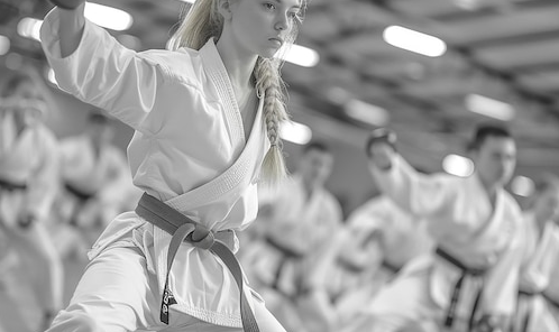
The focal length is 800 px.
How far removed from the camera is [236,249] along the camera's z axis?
264cm

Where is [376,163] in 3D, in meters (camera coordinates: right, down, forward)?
(0.55, -0.02, 4.47)

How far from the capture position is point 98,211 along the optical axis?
34.3 ft

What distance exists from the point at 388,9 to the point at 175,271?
11.0m

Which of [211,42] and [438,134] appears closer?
[211,42]

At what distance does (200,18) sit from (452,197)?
2735 mm

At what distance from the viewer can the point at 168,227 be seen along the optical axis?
239 centimetres

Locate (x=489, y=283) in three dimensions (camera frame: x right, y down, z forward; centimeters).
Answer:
(136, 76, 514)

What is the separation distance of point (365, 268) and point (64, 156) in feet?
12.9

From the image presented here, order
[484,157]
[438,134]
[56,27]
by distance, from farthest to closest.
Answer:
[438,134]
[484,157]
[56,27]

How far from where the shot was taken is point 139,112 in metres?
2.25

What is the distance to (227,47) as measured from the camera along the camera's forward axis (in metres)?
2.56

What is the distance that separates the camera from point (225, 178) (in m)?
2.40

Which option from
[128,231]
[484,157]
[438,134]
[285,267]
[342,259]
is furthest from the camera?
[438,134]

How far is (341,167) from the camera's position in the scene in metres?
27.0

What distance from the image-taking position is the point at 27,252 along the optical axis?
6300 mm

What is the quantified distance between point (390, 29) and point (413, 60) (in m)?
4.30

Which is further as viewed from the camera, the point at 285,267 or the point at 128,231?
the point at 285,267

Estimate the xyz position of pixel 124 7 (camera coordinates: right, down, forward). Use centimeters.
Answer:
(-352, -359, 1805)

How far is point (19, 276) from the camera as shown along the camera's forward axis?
24.6 feet

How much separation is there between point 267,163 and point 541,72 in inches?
503

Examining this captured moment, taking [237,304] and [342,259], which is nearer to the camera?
[237,304]

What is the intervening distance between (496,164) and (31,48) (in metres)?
19.0
